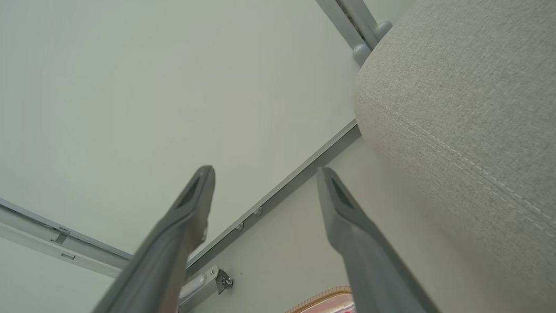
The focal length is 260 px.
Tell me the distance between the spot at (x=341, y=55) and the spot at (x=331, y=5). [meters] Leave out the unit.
0.115
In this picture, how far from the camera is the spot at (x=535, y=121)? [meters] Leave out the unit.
0.179
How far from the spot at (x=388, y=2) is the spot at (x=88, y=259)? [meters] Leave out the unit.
1.044
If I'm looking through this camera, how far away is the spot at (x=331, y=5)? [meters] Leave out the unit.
0.573
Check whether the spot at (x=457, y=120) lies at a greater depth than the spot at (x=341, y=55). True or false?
False
